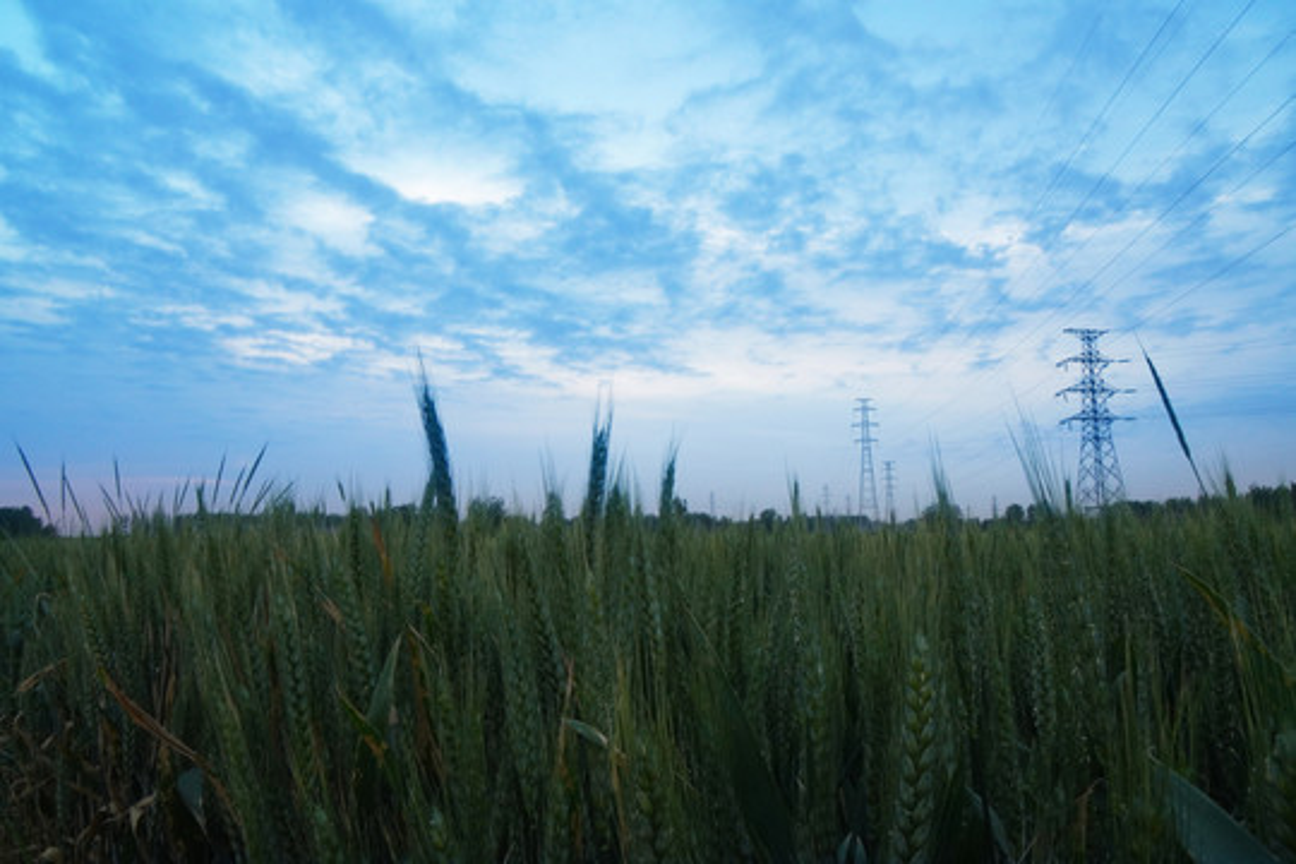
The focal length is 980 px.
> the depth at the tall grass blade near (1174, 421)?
95.4 centimetres
